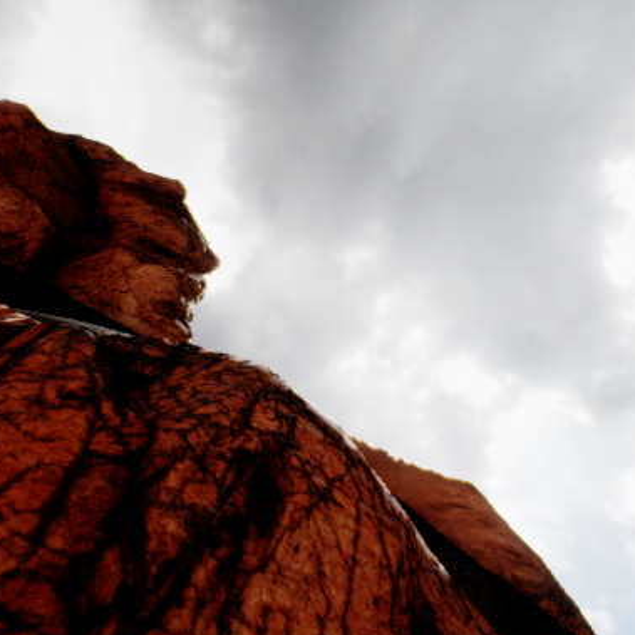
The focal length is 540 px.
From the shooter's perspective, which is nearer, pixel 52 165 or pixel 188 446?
pixel 188 446

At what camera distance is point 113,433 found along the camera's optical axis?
12.9 ft

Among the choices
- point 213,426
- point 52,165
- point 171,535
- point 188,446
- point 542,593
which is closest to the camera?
point 171,535

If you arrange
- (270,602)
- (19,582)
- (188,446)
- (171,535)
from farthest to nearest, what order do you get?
(188,446), (270,602), (171,535), (19,582)

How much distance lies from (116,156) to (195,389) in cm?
1921

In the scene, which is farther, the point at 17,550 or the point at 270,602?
the point at 270,602

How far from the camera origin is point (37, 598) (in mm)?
2952

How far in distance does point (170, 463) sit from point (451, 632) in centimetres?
297

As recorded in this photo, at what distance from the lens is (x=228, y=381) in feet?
16.8

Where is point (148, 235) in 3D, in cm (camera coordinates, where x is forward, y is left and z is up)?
(1884, 599, 287)

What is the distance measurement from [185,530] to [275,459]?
1073mm

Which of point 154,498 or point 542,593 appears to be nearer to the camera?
point 154,498

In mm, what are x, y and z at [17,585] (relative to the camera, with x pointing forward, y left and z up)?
(2935, 1663, -1488)

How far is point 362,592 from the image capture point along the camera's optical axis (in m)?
4.16

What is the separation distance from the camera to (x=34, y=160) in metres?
17.9

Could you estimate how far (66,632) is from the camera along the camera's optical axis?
2.93 m

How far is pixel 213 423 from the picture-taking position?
4.32 m

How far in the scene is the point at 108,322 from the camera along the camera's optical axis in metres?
13.5

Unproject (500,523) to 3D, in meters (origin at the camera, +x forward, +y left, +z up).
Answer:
(8.48, -2.87, -3.26)

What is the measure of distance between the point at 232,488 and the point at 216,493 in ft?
0.52

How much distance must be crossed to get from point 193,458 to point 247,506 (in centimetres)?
56

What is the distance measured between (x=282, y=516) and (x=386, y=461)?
17.6 feet

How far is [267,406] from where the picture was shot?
16.0 feet
